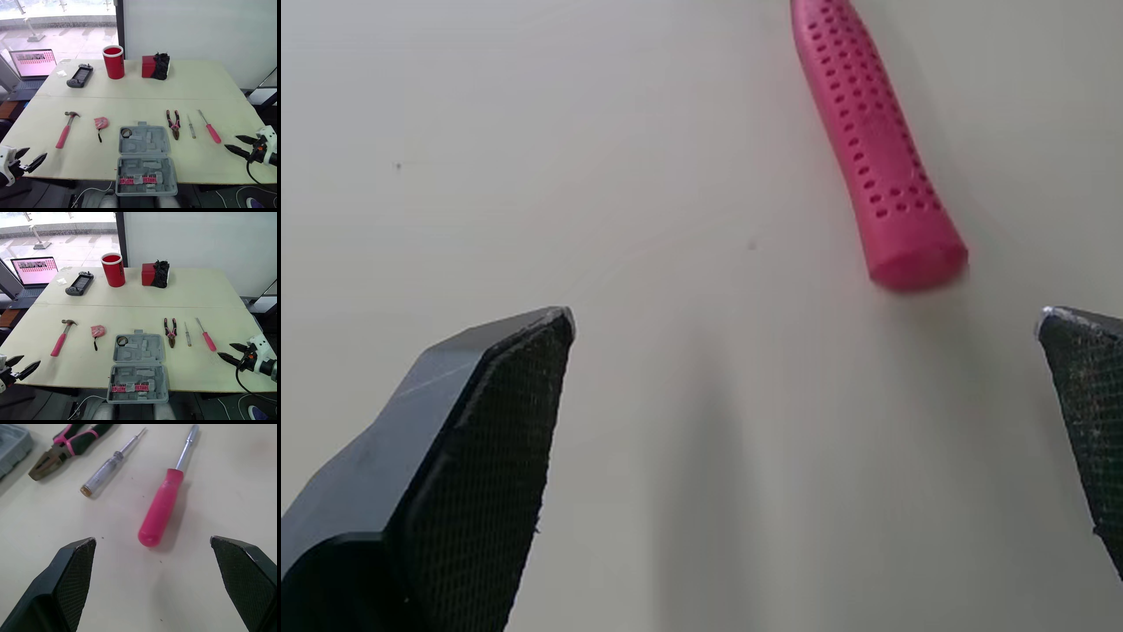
measured depth of the hammer at (858,120): 17 centimeters
the surface at (871,234) range from camera: 15 centimeters
est. distance the hammer at (858,120) to the surface at (871,234): 3 centimeters
the surface at (631,576) distance from viewpoint: 13 centimeters
sensor-to-surface at (687,453) distance: 14 centimeters
depth of the surface at (771,598): 13 centimeters
estimated depth of the surface at (770,270): 16 centimeters
